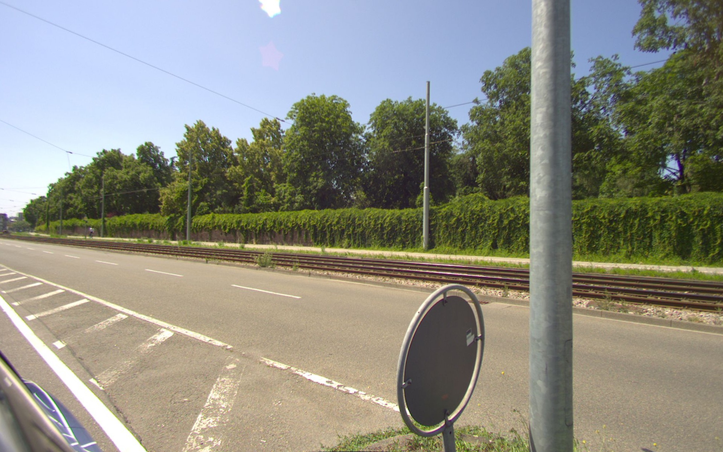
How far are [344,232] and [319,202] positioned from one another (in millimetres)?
6560

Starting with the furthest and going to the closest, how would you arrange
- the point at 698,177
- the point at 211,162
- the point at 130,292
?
the point at 211,162 > the point at 698,177 > the point at 130,292

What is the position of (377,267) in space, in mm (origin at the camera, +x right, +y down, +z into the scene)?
(939, 1840, 16765)

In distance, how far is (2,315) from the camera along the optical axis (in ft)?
21.2

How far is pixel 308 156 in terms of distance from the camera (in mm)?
36724

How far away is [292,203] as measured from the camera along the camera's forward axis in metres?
34.7

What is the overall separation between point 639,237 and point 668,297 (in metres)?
9.15

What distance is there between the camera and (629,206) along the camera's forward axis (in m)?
16.9

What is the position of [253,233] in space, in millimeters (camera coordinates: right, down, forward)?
(-9717, 810, 35814)

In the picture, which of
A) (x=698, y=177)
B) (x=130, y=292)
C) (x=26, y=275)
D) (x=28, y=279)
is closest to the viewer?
(x=130, y=292)

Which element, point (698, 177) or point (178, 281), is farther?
point (698, 177)

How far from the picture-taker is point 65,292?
883 centimetres

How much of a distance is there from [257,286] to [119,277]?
5272mm

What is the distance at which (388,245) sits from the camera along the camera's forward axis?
25510 millimetres

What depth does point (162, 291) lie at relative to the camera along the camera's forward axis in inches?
357

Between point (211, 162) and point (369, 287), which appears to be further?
point (211, 162)

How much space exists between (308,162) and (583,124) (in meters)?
35.6

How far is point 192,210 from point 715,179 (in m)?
50.7

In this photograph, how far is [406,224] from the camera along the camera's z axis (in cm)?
2455

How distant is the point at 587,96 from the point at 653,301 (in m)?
8.76

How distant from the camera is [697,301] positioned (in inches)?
340

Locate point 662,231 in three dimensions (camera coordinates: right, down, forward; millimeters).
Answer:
(13148, 284, 16124)

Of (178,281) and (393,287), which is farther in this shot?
(178,281)
